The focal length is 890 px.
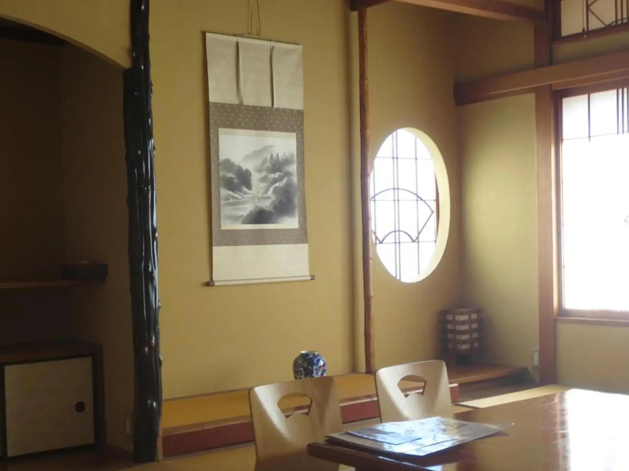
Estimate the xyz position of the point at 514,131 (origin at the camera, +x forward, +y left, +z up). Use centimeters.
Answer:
(695, -153, 80)

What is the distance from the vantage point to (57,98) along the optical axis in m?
5.40

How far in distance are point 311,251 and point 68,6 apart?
265cm

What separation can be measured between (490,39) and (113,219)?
369 centimetres

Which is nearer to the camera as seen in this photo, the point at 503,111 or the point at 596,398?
the point at 596,398

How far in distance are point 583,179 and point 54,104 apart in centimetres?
375

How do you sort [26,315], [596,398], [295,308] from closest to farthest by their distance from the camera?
[596,398] → [26,315] → [295,308]

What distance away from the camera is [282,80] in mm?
6142

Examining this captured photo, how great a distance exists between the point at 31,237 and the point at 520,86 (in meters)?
3.75

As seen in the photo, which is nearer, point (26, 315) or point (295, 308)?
point (26, 315)

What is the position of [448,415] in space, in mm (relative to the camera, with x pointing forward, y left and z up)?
(3843, -580, -778)

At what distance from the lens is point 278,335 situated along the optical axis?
6111mm

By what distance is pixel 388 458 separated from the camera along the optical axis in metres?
2.74

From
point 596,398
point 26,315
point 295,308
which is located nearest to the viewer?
point 596,398

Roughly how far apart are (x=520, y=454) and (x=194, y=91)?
12.0 ft

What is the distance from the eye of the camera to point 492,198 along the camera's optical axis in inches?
280

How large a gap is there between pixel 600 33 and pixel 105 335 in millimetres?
4022

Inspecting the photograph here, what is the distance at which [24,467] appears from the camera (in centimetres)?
446

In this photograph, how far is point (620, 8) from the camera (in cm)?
633

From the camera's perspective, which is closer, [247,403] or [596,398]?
[596,398]

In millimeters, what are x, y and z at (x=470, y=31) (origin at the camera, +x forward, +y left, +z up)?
(7285, -1253, 1640)

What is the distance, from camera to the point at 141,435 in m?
4.52

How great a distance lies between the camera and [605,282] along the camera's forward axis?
646 cm
